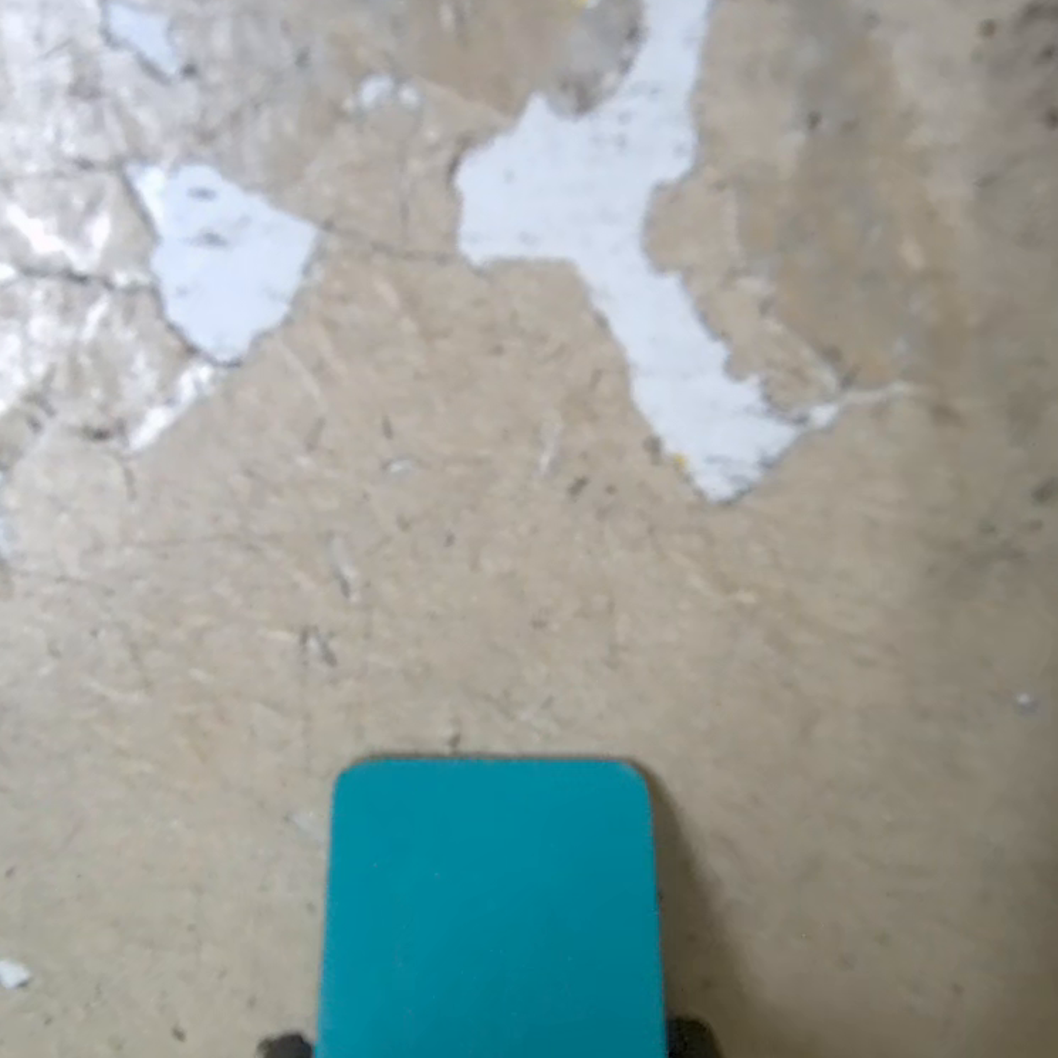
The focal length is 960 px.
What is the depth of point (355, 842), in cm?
8.7
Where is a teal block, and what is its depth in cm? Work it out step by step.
Pixel: (493, 1010)
Opposite edges: (316, 1048), (665, 1052)
Apparent size = sqrt((665 - 316)^2 + (1052 - 1048)^2) = 349 px
Real size ≈ 3.0 cm
Distance from the camera = focal length * real size / apparent size = 960 * 3.0 / 349 = 8.3 cm
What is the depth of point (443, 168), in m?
0.075
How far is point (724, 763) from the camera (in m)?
0.089
